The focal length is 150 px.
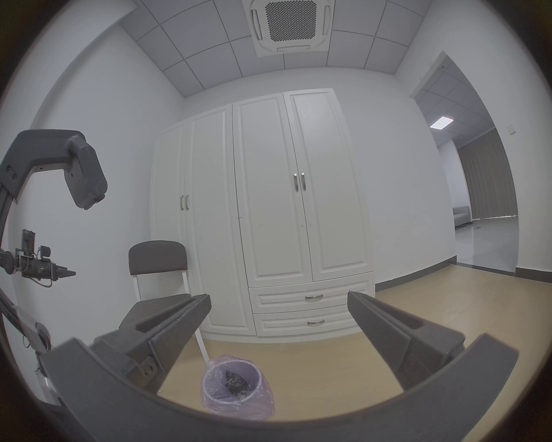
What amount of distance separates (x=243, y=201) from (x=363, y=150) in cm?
140.1

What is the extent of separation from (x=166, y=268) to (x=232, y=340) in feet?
2.27

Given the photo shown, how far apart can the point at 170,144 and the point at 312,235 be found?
131.8cm

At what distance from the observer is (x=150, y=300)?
663 mm

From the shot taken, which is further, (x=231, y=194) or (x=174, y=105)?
(x=174, y=105)

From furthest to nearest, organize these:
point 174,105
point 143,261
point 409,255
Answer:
point 174,105 → point 409,255 → point 143,261

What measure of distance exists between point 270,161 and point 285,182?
16.9cm

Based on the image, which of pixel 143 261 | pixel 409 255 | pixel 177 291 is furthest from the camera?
pixel 409 255

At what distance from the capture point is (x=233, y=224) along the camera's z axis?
0.91m

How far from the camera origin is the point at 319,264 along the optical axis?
84.4cm

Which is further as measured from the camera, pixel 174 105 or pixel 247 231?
pixel 174 105

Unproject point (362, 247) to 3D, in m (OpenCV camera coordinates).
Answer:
(0.520, 0.159, 0.819)

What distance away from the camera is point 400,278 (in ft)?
4.21

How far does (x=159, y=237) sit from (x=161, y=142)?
82.6 cm

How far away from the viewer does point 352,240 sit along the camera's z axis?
2.718ft

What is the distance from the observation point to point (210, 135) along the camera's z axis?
0.96 m

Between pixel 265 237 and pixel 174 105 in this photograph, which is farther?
pixel 174 105

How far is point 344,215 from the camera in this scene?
0.84 m

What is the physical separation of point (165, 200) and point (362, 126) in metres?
2.10

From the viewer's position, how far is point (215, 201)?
36.52 inches

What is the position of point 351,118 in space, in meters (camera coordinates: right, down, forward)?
(0.879, -1.199, 1.410)

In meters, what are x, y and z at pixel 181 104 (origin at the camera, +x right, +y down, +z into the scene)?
(-1.421, -1.755, 1.646)

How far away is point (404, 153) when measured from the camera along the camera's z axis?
1316mm
